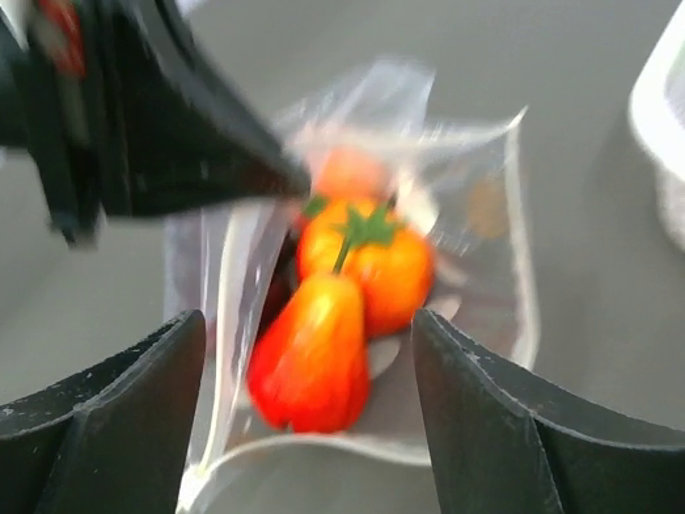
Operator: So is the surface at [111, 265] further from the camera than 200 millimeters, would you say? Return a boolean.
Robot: True
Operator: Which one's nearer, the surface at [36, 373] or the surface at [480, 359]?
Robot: The surface at [480, 359] sits closer.
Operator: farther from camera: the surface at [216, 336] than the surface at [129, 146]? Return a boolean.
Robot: True
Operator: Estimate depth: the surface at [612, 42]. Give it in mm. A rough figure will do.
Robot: Depth: 422 millimeters.
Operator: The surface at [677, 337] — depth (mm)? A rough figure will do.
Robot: Its depth is about 266 millimeters.
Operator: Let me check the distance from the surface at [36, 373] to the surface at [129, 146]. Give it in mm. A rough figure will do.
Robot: About 287 millimeters, straight-line.
